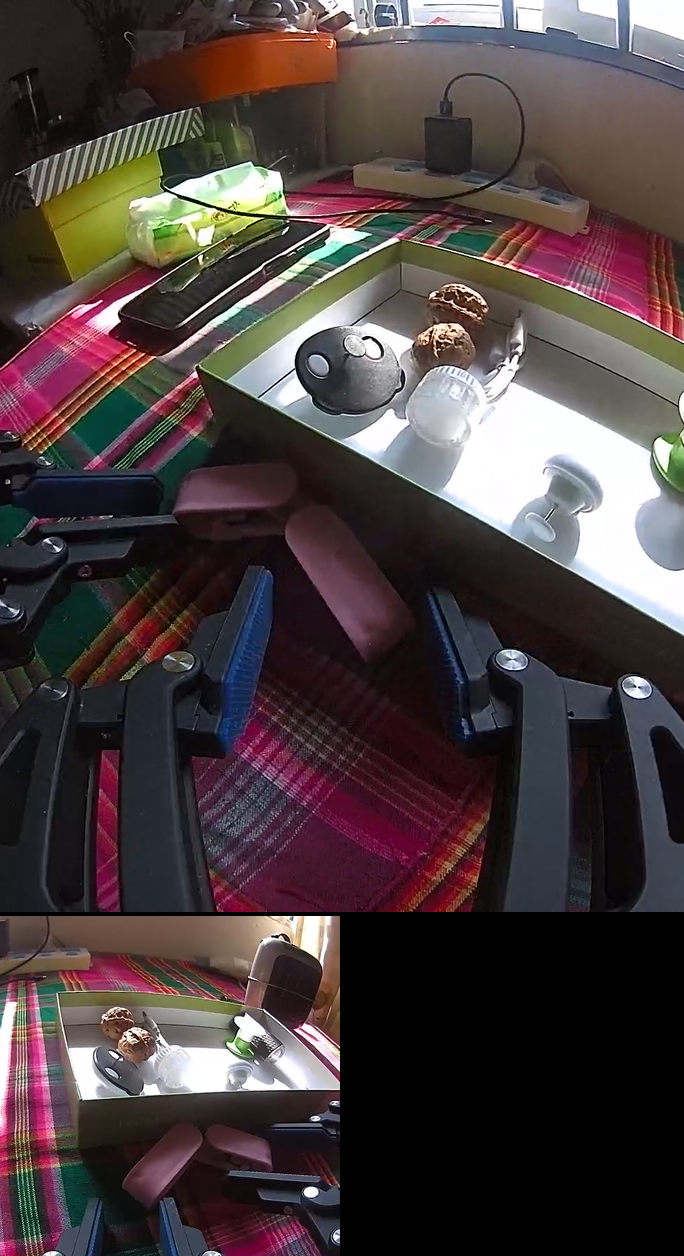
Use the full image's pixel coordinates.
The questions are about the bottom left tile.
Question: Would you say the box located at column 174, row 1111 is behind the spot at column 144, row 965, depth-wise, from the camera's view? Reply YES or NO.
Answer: NO.

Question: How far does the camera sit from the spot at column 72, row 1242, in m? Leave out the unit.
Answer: 0.076

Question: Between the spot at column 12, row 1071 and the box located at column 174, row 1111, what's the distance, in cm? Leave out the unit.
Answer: 12.4

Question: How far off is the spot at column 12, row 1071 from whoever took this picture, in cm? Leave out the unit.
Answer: 17.5

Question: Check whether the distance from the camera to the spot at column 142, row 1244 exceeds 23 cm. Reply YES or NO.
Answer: NO.

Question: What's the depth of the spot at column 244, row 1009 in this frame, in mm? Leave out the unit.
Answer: 305

